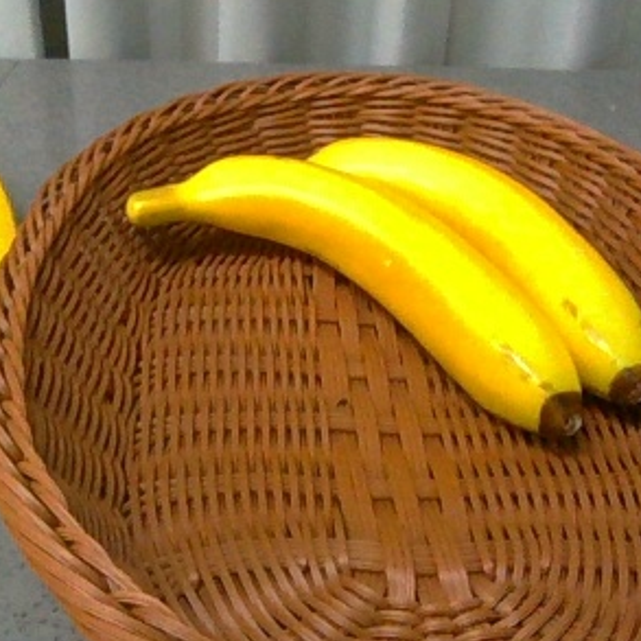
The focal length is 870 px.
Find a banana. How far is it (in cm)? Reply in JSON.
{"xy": [436, 285], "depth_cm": 32.2}
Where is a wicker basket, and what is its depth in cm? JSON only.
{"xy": [257, 495], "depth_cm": 27.6}
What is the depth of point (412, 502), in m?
0.275
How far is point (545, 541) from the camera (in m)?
0.262
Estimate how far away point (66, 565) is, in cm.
18.9
